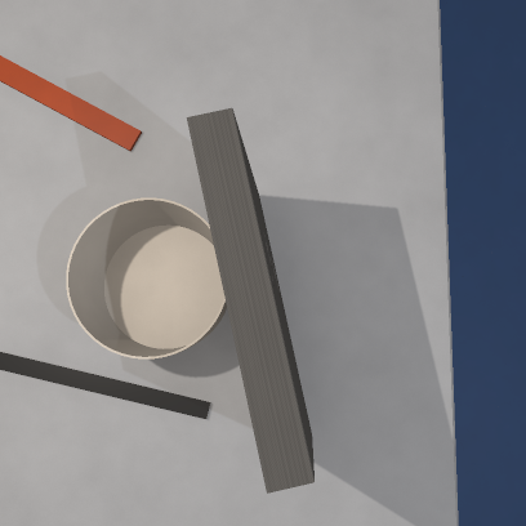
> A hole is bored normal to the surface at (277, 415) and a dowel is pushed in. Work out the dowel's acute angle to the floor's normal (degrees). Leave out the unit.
0
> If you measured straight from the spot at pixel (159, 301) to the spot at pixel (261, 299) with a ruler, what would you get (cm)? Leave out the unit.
18.9
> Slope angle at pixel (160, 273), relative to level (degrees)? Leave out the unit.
0
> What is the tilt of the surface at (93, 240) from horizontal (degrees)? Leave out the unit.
85
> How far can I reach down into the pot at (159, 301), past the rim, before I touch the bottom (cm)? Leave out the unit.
5.6
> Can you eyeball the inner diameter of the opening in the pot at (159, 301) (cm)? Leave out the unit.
10.1
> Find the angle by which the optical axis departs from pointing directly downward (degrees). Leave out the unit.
9
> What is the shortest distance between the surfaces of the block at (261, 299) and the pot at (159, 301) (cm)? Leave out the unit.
0.5
